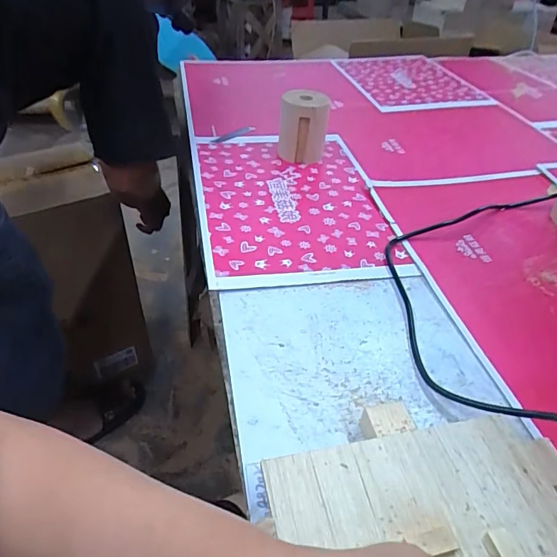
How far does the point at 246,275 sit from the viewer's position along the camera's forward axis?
0.551 m

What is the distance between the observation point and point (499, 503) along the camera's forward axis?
33.0 centimetres

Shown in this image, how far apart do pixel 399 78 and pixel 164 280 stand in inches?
40.25

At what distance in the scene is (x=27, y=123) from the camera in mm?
2511

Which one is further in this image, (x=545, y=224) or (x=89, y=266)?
(x=89, y=266)

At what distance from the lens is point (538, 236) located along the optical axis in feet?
2.155

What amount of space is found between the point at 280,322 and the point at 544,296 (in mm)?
335

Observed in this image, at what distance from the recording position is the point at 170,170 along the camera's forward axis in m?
2.071

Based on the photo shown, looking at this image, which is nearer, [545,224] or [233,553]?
[233,553]

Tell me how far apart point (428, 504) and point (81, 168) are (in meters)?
0.965

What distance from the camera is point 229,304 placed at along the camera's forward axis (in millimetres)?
514

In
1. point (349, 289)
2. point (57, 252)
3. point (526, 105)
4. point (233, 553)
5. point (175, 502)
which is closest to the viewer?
point (233, 553)

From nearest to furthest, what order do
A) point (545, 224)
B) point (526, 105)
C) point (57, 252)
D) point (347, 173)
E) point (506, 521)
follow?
point (506, 521) → point (545, 224) → point (347, 173) → point (57, 252) → point (526, 105)

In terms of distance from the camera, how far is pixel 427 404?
43.0 cm

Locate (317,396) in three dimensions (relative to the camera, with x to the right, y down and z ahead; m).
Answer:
(0.037, 0.111, 0.428)

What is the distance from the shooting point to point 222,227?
61.6 centimetres

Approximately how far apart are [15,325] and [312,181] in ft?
1.627

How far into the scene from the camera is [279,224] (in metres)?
0.649

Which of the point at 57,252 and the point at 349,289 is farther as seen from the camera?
the point at 57,252

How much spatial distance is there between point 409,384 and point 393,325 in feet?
0.262

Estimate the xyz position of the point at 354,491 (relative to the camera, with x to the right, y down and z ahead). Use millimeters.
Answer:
(56, 156, 333)

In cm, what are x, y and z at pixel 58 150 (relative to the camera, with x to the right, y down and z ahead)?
(-50.7, -29.4, 104.6)

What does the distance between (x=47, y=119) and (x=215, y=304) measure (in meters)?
2.344
